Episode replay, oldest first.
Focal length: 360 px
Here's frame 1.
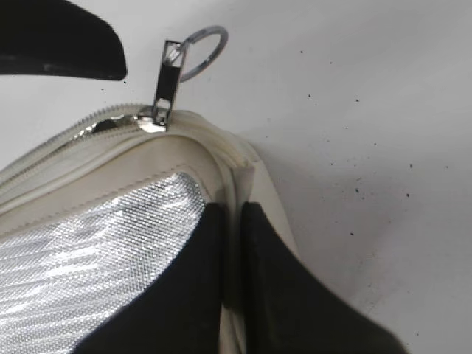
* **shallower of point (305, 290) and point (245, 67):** Point (305, 290)
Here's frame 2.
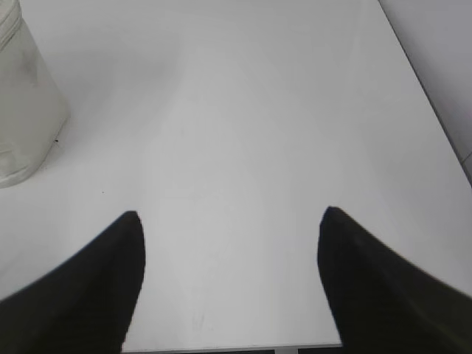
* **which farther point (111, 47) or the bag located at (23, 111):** Point (111, 47)
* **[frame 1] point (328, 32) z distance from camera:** 21cm
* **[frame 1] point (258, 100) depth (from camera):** 22cm
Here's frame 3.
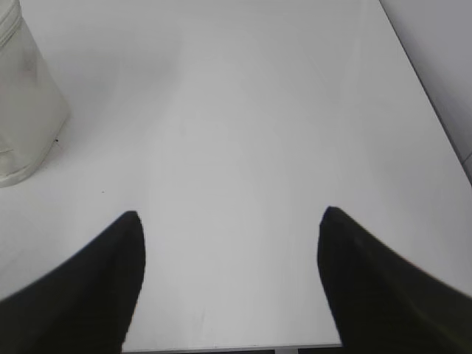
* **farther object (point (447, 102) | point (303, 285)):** Point (447, 102)
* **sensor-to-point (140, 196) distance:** 34cm
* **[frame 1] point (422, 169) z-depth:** 20cm
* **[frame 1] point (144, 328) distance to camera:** 6cm
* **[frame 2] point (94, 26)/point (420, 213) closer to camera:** Point (420, 213)
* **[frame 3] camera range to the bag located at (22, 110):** 32cm
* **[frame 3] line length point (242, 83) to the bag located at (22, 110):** 23cm
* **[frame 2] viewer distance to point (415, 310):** 7cm
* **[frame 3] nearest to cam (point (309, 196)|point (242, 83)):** Point (309, 196)
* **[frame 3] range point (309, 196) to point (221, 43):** 25cm
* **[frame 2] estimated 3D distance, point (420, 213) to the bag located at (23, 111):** 38cm
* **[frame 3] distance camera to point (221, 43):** 48cm
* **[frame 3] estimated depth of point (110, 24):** 48cm
